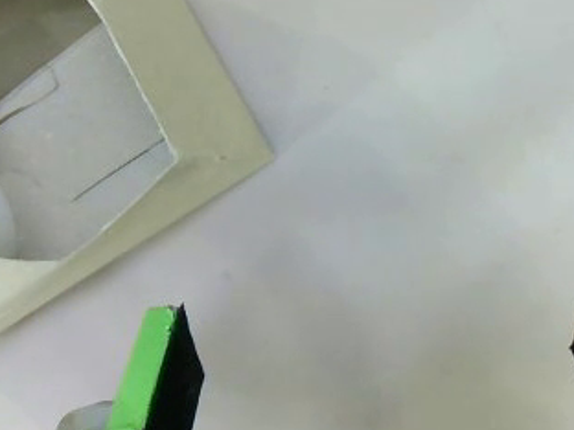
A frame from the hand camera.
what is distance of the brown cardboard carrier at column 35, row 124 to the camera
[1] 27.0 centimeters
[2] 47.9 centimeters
[1]
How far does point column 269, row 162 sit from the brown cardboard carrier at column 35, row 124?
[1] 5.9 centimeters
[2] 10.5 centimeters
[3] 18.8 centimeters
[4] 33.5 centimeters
[2]
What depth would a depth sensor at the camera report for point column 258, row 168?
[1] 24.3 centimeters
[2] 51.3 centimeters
[1]
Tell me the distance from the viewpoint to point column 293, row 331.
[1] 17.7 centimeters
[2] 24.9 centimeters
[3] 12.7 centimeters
[2]
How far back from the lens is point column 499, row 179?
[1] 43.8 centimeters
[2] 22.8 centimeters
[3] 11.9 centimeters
[2]
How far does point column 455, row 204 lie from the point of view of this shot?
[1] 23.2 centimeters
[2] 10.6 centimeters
[1]
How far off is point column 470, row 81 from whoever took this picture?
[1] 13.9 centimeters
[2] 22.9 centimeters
[2]
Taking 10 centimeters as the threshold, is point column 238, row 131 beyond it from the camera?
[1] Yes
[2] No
[1]
